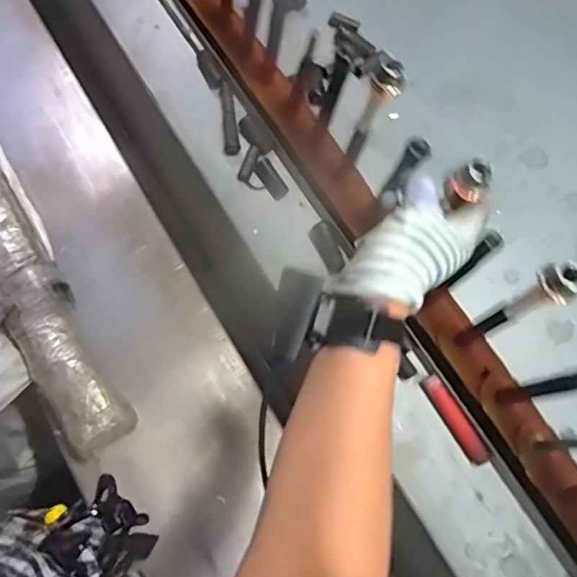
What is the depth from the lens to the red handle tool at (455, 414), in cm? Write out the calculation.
Edges: (427, 376), (485, 464)
True size parallel to the image plane: about 10.1 cm
Size in the image = sqrt((485 - 427)^2 + (464 - 376)^2) = 105 px
Focal length: about 560 px
Distance = focal length * true size / size in the image = 560 * 10.1 / 105 = 53.9 cm
